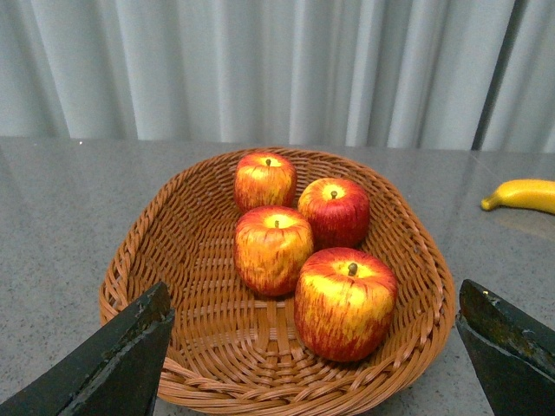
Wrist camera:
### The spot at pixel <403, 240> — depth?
About 29.5 cm.

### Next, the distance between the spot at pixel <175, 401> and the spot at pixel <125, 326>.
About 10.4 cm.

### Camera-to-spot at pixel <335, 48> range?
About 61.4 cm.

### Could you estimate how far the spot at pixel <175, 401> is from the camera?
About 15.8 cm.

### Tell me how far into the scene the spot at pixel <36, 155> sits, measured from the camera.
About 59.8 cm.

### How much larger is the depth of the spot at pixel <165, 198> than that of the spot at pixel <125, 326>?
About 24.8 cm.

